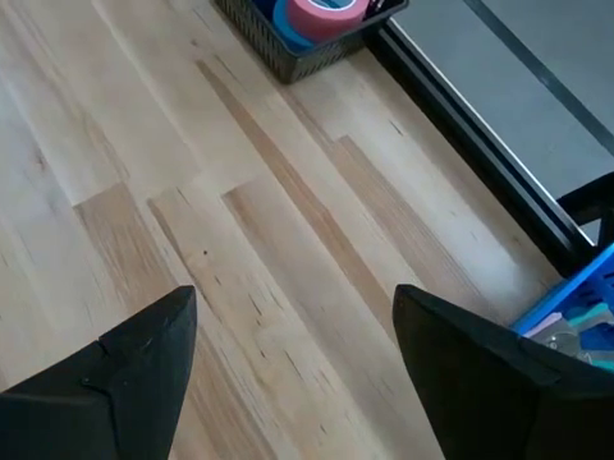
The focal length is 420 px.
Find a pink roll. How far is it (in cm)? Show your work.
Pixel: (319, 21)
Edge pixels: (289, 21), (361, 21)
Size in the image = 361 − 289 = 72 px
True size ≈ 5.4 cm
Depth = focal length × true size / size in the image = 420 × 5.4 / 72 = 31.5 cm
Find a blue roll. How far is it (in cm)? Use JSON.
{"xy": [298, 44], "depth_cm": 32.0}
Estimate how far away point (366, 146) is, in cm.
32.5
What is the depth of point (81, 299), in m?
0.262
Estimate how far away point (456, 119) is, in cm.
32.2
